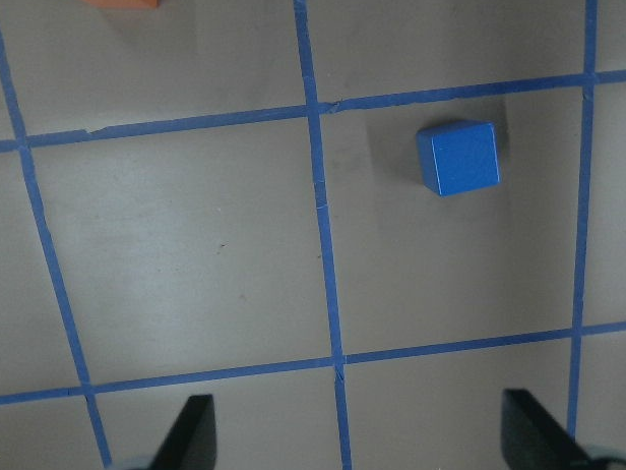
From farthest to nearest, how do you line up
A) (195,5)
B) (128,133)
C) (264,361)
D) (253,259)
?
1. (264,361)
2. (253,259)
3. (128,133)
4. (195,5)

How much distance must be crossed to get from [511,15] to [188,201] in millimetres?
313

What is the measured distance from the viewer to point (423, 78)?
15.55 inches

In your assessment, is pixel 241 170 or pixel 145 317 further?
pixel 145 317

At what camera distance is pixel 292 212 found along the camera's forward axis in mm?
423

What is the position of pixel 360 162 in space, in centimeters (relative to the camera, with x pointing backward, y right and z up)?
(-41.2, 4.1, 6.4)

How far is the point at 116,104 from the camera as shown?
39.3 centimetres

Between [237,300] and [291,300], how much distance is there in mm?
50

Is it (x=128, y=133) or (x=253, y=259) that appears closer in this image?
(x=128, y=133)

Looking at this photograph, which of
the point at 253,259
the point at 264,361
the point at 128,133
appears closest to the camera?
the point at 128,133

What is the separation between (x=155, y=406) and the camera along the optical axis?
472mm

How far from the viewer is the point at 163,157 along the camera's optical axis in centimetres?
40.6

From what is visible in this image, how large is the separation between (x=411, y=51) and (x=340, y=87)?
2.55 inches

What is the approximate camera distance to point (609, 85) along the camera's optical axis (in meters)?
0.40

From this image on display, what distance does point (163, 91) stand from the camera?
0.39 metres

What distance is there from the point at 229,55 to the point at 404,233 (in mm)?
215

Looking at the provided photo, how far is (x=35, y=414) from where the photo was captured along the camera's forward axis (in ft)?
1.54

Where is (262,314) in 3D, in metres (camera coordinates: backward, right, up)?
(-0.449, -0.048, -0.075)

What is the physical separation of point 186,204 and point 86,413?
0.24 metres

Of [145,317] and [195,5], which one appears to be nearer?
[195,5]

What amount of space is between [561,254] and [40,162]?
1.556 feet

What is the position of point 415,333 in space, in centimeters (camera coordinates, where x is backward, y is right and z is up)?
(-45.9, 9.9, -9.5)

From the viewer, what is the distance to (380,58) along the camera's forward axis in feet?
1.28
